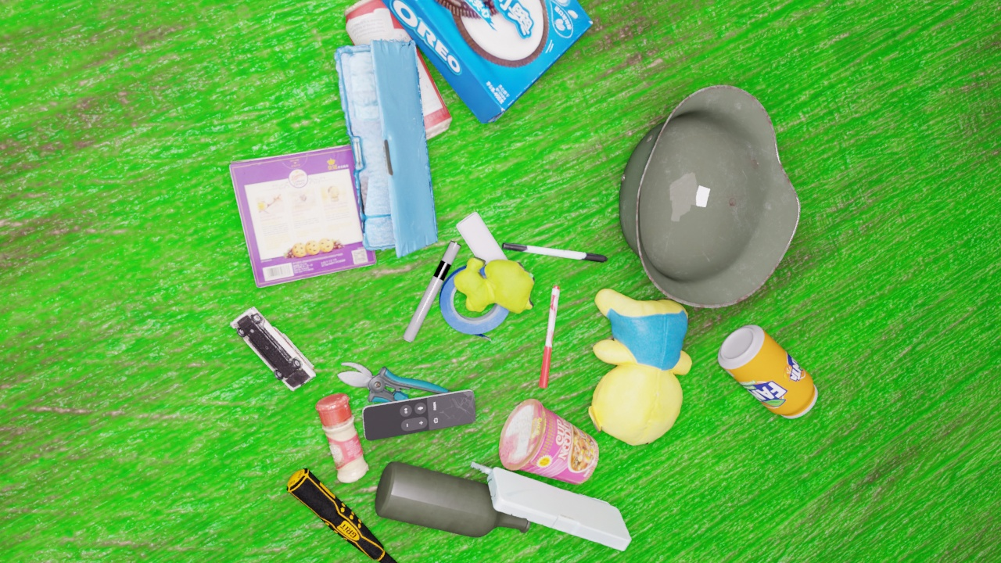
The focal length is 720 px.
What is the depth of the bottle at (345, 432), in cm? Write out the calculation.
Endpoints: (329, 395), (356, 481)
Physical size ≈ 11.3 cm
Size in the image = √((356 − 329)² + (481 − 395)²) = 90 px
Depth = focal length × physical size / size in the image = 720 × 11.3 / 90 = 90.4 cm
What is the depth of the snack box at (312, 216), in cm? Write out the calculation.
Endpoints: (290, 153), (318, 276)
Physical size ≈ 14.9 cm
Size in the image = √((318 − 290)² + (276 − 153)²) = 126 px
Depth = focal length × physical size / size in the image = 720 × 14.9 / 126 = 85.1 cm
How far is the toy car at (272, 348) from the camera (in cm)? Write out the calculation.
Endpoints: (243, 312), (304, 383)
Physical size ≈ 11.3 cm
Size in the image = √((304 − 243)² + (383 − 312)²) = 94 px
Depth = focal length × physical size / size in the image = 720 × 11.3 / 94 = 86.6 cm
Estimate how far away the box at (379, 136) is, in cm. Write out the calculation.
Endpoints: (374, 42), (400, 256)
Physical size ≈ 23.7 cm
Size in the image = √((400 − 374)² + (256 − 42)²) = 216 px
Depth = focal length × physical size / size in the image = 720 × 23.7 / 216 = 79.0 cm
